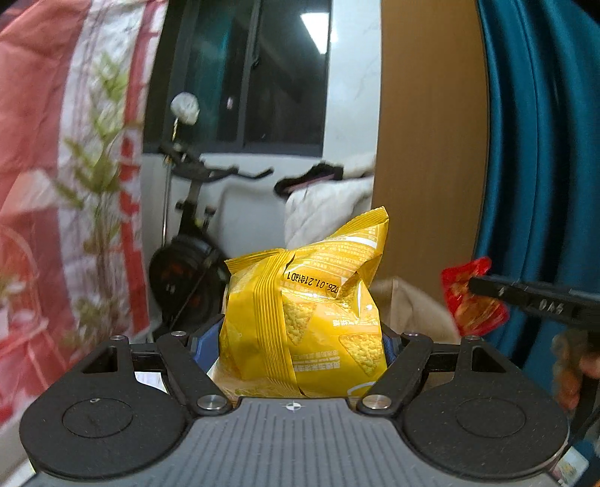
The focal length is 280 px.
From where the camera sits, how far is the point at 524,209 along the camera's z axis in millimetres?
522

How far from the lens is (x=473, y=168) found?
0.610 metres

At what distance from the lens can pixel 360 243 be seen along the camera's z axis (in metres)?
0.132

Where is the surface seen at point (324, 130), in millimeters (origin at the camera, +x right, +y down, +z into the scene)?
(132, -621, 1299)

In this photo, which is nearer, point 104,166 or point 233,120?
point 104,166

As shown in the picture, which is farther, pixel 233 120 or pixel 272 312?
pixel 233 120

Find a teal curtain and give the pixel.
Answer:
[540, 150]

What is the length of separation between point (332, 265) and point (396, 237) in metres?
0.650

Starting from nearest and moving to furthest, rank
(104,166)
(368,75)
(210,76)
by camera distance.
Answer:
(104,166) → (368,75) → (210,76)

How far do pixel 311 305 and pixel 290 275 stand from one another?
0.052 ft

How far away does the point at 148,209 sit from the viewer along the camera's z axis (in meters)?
1.466

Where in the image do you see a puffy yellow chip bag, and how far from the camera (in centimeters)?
[308, 315], 10.8 centimeters

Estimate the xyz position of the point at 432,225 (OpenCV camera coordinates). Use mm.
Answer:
(355, -79, 682)

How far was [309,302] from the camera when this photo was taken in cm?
11.1

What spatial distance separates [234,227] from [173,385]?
1.529m

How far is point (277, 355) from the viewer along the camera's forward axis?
0.105 meters

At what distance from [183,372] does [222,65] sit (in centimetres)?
196.3

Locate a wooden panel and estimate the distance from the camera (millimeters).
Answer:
(428, 150), 636 millimeters

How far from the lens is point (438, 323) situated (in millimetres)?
341

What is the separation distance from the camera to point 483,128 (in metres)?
0.573
